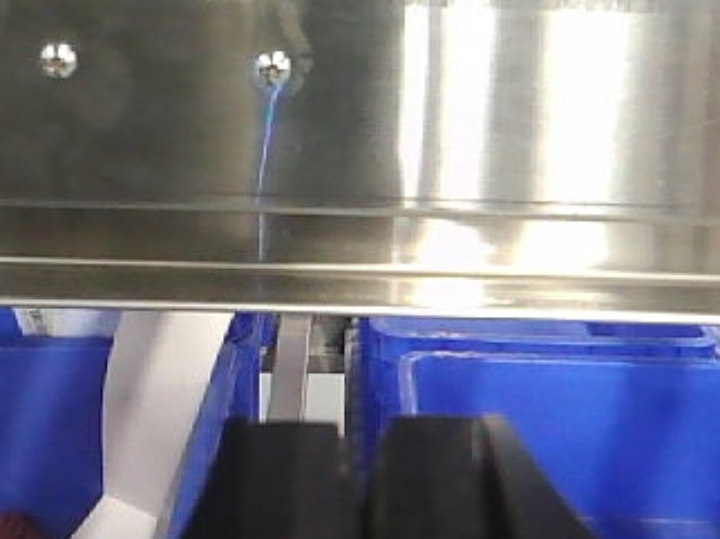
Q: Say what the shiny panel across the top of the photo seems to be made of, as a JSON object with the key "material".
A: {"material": "metal"}
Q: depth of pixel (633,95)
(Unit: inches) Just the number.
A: 11.2
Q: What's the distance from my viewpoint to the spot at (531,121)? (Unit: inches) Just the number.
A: 11.3
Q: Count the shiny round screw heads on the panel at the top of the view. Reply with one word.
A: Two
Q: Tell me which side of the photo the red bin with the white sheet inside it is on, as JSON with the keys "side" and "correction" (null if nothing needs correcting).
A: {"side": "left", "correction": "The bin with the white sheet inside it is blue, not red."}
